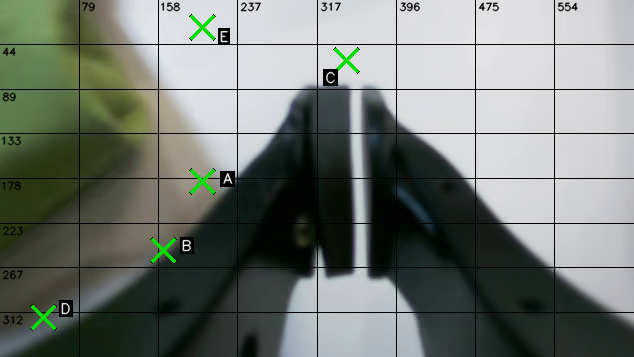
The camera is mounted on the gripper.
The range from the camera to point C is 19 centimeters.
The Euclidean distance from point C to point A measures 8 centimeters.
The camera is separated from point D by 17 centimeters.
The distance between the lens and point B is 17 centimeters.
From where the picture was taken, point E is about 19 centimeters away.
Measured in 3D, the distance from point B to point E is 9 centimeters.
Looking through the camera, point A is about 18 centimeters away.
